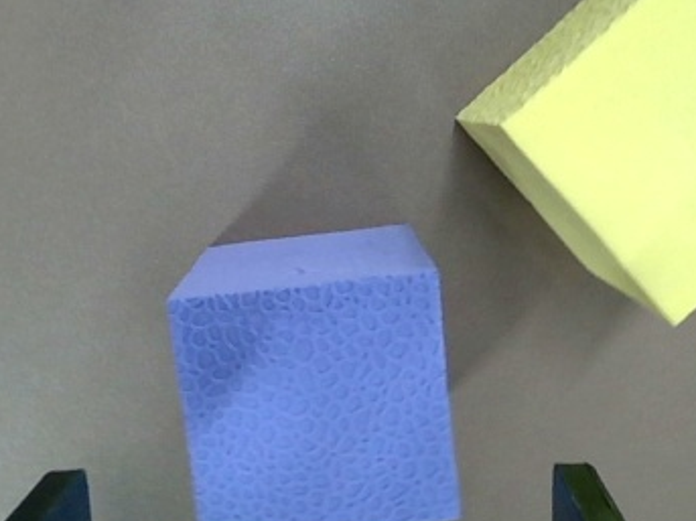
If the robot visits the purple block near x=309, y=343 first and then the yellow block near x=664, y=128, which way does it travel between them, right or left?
Right
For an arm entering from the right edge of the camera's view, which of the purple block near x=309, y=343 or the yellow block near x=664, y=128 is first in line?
The yellow block
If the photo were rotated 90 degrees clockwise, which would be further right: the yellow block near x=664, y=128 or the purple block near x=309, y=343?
The yellow block
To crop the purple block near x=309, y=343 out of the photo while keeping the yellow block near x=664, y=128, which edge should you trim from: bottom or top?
Bottom
